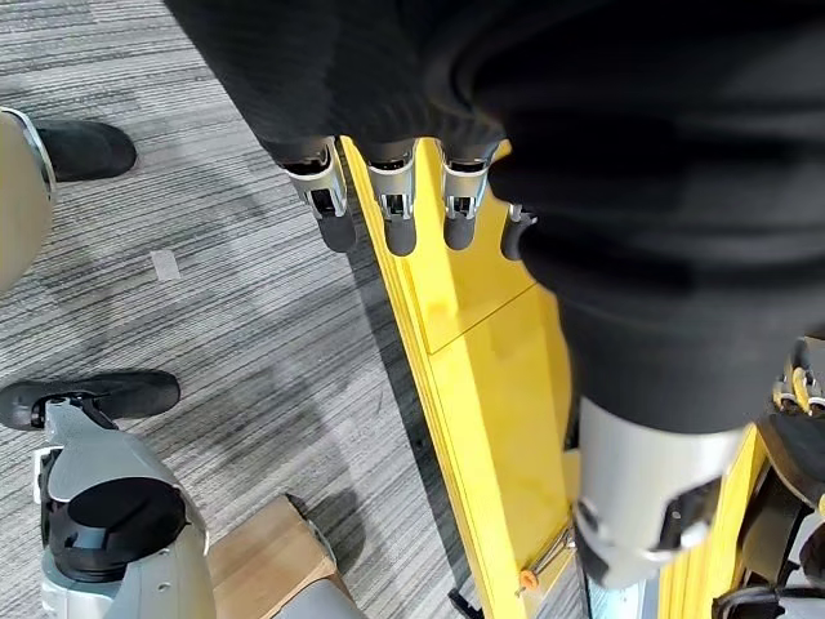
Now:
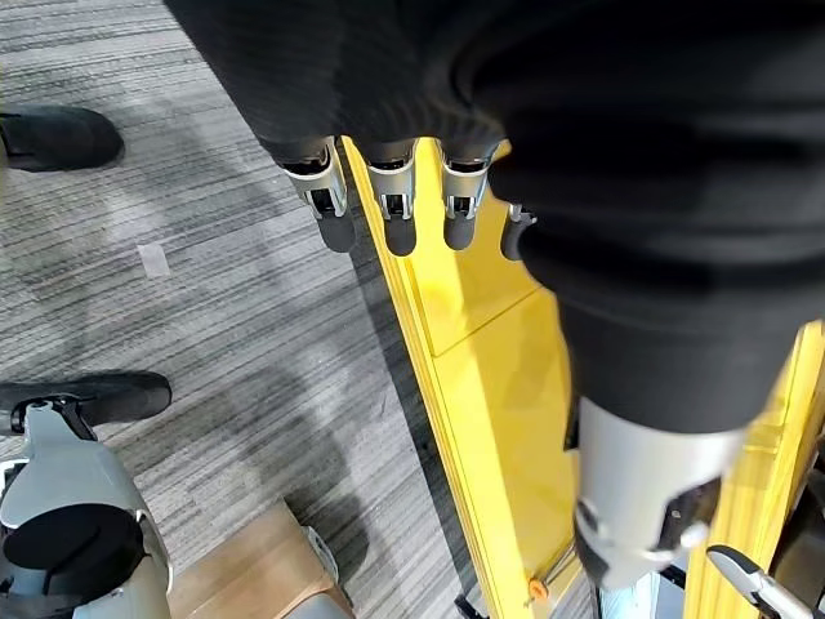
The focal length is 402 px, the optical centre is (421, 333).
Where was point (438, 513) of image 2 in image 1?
[432, 508]
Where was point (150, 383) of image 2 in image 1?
[160, 381]
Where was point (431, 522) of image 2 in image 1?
[424, 517]
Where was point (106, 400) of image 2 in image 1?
[119, 397]
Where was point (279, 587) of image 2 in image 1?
[283, 573]
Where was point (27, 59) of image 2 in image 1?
[49, 77]
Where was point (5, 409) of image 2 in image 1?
[25, 405]
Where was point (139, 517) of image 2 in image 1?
[176, 492]
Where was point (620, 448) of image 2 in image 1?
on the gripper
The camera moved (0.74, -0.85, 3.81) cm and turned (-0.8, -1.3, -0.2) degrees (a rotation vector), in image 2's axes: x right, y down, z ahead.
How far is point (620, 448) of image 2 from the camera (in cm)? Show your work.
In image 1: it moves with the camera, so can't triangulate
Depth ≈ 6.2 cm
